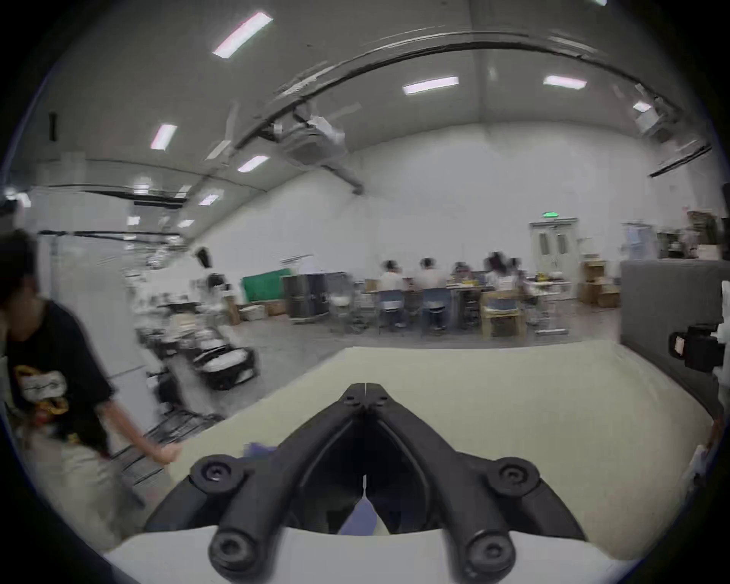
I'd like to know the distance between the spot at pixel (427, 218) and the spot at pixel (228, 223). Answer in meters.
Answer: Around 9.2 metres.
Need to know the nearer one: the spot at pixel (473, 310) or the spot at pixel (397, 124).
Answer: The spot at pixel (473, 310).
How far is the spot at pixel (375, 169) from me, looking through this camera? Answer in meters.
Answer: Around 6.6 metres.
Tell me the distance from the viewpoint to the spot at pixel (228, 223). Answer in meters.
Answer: Around 9.0 metres.
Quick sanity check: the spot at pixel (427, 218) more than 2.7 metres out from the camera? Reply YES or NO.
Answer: YES.
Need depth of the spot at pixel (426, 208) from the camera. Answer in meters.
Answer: Around 6.0 metres.
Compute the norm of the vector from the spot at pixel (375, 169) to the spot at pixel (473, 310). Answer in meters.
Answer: Around 5.5 metres.
